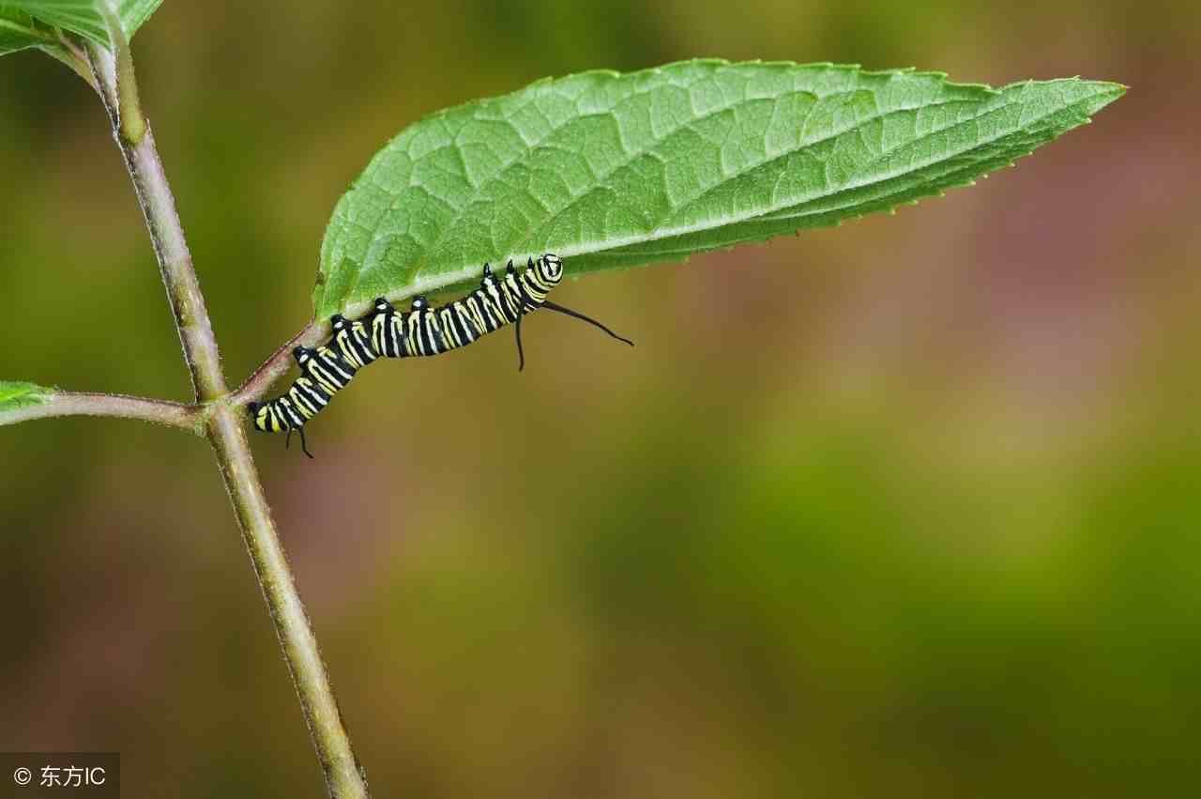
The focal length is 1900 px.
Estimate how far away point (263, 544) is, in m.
0.196
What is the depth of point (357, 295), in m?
0.223
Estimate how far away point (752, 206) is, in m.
0.222
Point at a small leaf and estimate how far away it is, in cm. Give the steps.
Location: (668, 168)
Endpoints: (331, 222), (1118, 90)
Apparent span = √((1118 − 331)² + (222 − 90)²) = 798 px
Real span ≈ 9.1 cm
Distance from the camera = focal length × real span ÷ apparent span = 1900 × 9.1 ÷ 798 = 21.7 cm
